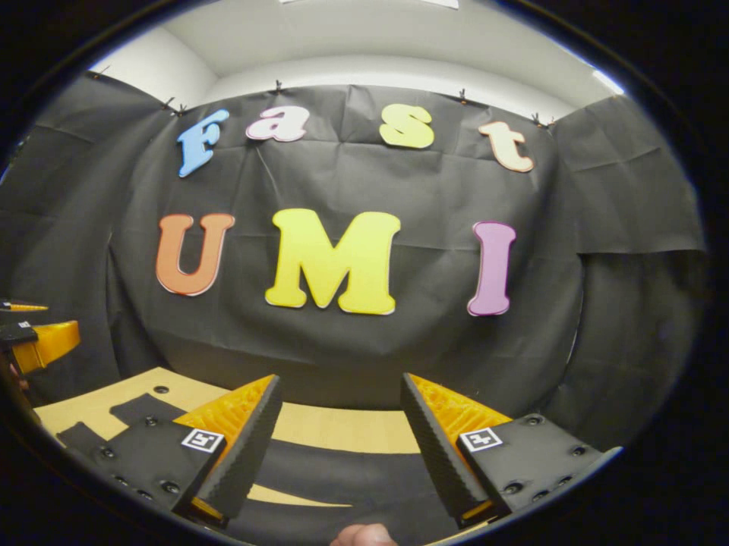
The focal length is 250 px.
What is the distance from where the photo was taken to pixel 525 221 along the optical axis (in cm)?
71.5

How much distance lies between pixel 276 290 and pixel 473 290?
1.892 ft

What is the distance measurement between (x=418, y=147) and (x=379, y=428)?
1014 millimetres

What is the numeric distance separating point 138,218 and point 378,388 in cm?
100.8

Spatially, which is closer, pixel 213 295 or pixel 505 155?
pixel 213 295

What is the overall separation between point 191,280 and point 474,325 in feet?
2.907

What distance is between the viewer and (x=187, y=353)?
0.593m

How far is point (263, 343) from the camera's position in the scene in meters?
0.623

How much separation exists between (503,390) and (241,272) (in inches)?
38.82

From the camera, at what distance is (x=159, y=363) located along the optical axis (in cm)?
57.9

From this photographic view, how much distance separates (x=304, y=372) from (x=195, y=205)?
697mm

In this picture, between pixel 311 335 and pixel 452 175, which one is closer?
pixel 311 335

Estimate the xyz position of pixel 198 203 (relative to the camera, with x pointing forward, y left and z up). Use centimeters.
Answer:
(62.9, 53.4, 26.5)

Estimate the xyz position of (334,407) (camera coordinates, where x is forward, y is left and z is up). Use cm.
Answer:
(64.3, 8.3, -47.3)

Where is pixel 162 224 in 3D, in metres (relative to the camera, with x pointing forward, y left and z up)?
(0.580, 0.659, 0.190)

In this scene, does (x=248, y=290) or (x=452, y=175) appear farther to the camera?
(x=452, y=175)

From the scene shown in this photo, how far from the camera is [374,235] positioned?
68.2 centimetres

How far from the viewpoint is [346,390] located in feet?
2.108

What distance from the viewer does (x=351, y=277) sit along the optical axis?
661mm

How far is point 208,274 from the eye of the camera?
62.6 centimetres

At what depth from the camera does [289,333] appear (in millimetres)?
629
